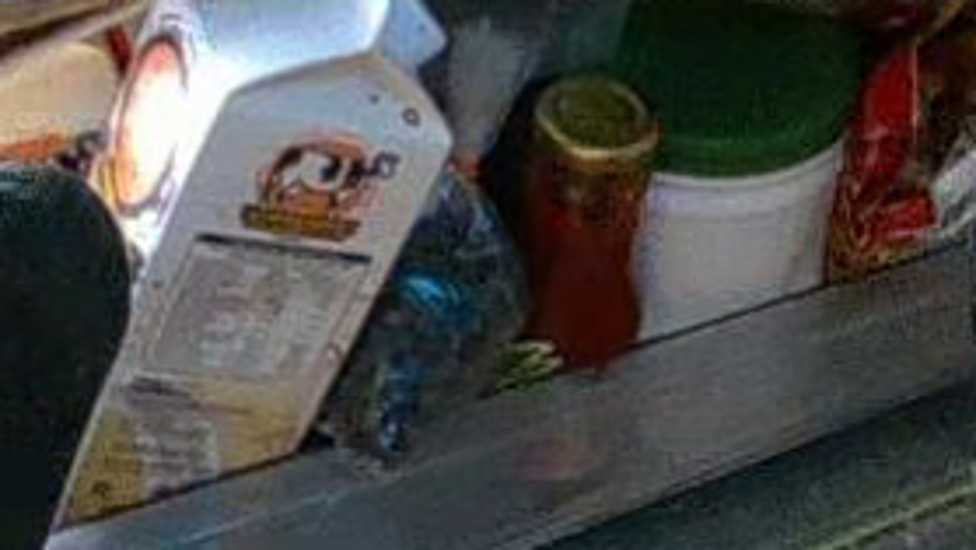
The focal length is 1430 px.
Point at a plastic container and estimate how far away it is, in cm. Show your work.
Position in the image: (746, 85)
Opposite edges: (689, 328), (751, 9)
Apparent size = √((751 - 689)² + (328 - 9)²) = 325 px
Real size ≈ 10.9 cm
Depth = focal length × real size / apparent size = 1430 × 10.9 / 325 = 48.0 cm
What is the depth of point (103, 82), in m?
0.416
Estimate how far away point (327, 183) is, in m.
0.370
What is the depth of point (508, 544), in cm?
50.3
